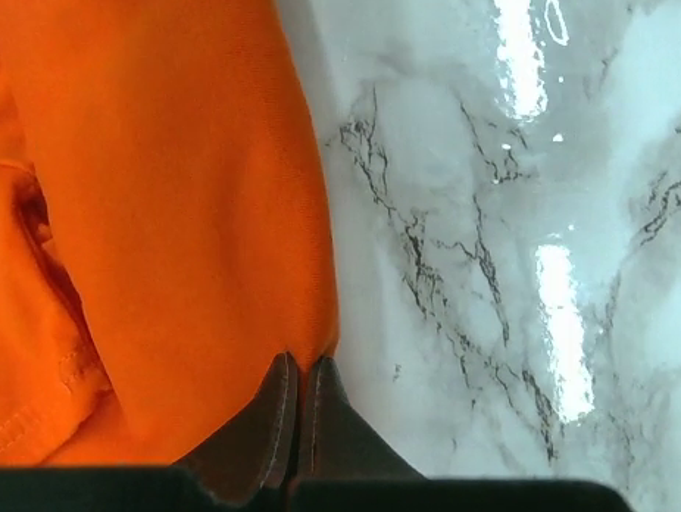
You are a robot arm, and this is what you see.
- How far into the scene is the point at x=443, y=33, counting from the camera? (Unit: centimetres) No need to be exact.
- Around 18 cm.
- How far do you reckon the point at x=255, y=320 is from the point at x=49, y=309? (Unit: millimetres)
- Roughly 74 mm.
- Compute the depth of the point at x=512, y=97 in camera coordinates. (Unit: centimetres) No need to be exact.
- It's about 18 cm away.
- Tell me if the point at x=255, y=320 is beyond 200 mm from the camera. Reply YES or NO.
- NO.
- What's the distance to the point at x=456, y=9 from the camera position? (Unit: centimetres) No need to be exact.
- I'd estimate 18 cm.
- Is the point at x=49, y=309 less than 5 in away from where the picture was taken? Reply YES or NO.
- NO.
